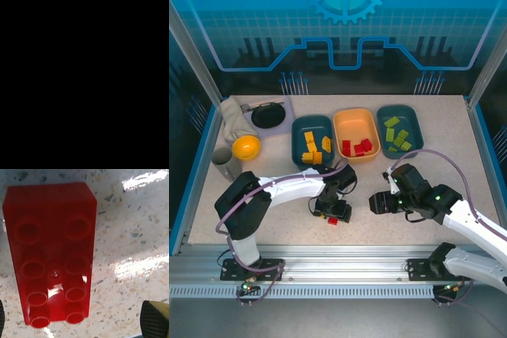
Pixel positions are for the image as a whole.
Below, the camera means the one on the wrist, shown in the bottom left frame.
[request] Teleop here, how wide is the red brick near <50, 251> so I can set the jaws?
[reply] 0.031 m
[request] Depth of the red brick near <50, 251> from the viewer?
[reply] 0.078 m
